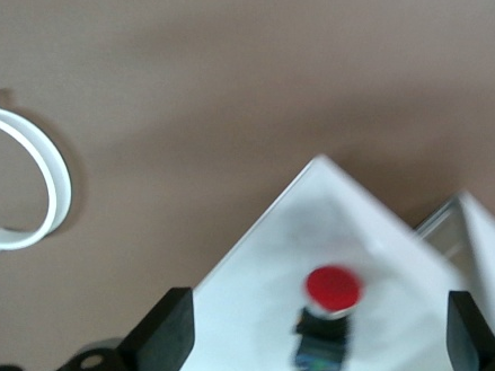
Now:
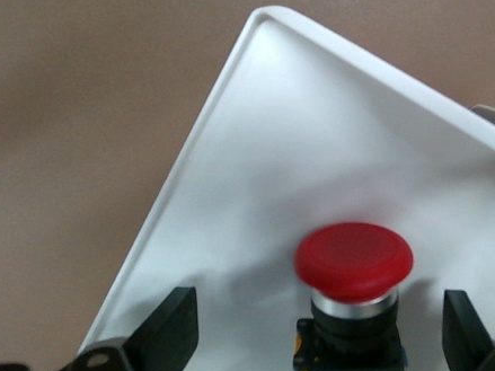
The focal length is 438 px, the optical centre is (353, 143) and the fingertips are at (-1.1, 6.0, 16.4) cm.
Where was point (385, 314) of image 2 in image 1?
[341, 319]
